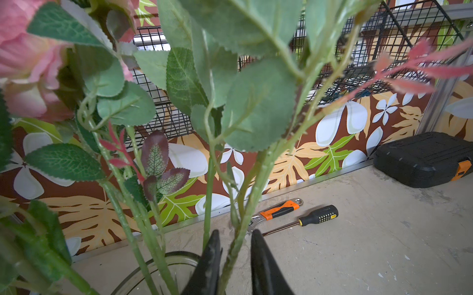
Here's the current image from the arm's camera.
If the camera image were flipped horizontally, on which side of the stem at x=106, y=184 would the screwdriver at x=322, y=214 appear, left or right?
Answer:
left
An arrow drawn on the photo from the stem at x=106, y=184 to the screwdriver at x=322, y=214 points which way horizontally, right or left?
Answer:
right
